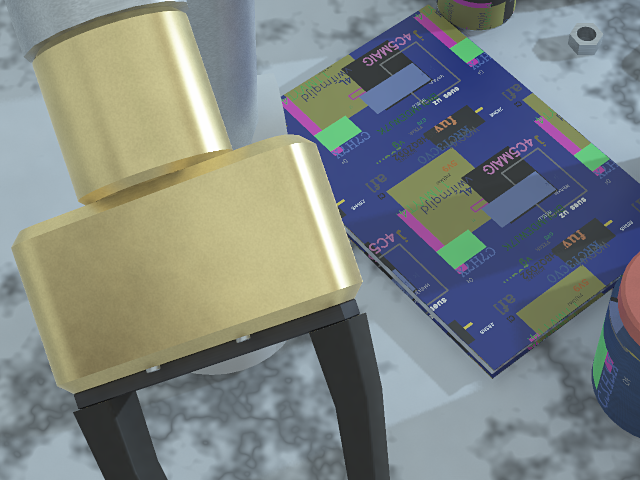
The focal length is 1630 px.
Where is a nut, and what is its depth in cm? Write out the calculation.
Pixel: (588, 33)
Edge pixels: (569, 39), (601, 39)
Size in pixels = 601 − 569 = 32 px
Real size ≈ 2.1 cm
Distance from the camera = focal length × real size / size in pixels = 1630 × 2.1 / 32 = 107.0 cm
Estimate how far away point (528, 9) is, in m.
1.100
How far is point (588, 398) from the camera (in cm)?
92.7
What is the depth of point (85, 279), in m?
0.554
